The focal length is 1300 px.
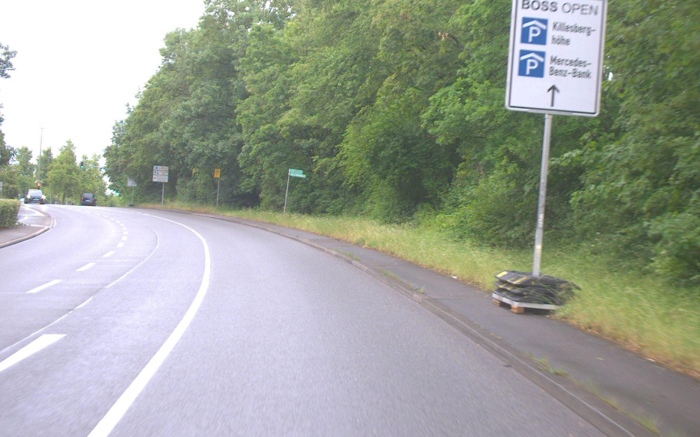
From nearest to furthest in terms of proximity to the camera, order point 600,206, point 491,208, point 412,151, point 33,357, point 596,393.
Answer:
point 596,393
point 33,357
point 600,206
point 491,208
point 412,151

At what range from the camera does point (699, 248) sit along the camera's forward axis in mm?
18543

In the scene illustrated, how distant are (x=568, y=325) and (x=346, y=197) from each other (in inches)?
2119

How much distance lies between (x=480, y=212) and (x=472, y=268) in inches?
602

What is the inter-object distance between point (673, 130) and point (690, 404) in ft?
42.9

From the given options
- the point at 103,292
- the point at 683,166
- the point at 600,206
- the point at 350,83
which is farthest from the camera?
the point at 350,83

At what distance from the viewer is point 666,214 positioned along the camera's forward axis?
950 inches

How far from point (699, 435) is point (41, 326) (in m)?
8.86

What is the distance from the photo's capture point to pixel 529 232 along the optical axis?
3136 cm

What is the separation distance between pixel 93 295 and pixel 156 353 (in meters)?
6.94

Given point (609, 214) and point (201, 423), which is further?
point (609, 214)

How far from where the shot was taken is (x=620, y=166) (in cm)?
2355

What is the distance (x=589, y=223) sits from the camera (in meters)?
28.5

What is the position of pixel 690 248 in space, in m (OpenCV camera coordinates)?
(4.87, 0.42, 18.59)

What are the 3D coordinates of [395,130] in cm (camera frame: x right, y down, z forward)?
(165, -315, 4694)

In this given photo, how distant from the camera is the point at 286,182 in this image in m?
77.0

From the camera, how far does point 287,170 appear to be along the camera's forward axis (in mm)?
73634

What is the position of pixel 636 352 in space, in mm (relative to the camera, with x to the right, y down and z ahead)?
(2791, 1300, 12675)

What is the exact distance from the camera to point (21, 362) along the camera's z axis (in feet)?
38.8

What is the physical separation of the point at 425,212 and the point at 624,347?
3590cm

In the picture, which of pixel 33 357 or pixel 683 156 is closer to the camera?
pixel 33 357

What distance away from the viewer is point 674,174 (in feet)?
72.8

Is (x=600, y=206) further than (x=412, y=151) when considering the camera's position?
No
